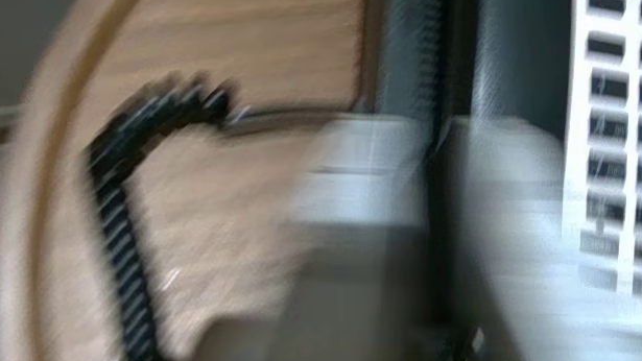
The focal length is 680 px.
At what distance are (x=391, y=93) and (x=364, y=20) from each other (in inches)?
2.51

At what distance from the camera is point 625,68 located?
0.245 metres

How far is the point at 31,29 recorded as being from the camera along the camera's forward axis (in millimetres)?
601

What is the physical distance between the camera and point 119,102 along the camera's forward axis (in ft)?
0.820

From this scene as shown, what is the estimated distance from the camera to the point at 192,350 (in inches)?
9.30

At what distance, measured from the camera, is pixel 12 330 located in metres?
0.225

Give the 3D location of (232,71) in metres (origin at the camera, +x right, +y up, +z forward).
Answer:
(-0.033, 0.042, 0.261)

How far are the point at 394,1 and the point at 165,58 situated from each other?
0.089 m

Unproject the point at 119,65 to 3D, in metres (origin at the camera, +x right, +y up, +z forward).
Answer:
(-0.074, 0.043, 0.254)

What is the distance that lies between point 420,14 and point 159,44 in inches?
3.91

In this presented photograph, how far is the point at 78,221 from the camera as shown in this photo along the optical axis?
241 millimetres

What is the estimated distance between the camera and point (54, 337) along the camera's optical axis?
0.229m

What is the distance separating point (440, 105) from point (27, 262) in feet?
0.479

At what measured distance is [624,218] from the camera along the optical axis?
240mm

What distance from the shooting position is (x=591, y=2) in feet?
0.806

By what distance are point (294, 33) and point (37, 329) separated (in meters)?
0.142

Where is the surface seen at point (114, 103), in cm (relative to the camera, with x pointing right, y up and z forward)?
(-7.4, 2.8, 25.0)

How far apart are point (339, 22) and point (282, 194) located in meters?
0.076
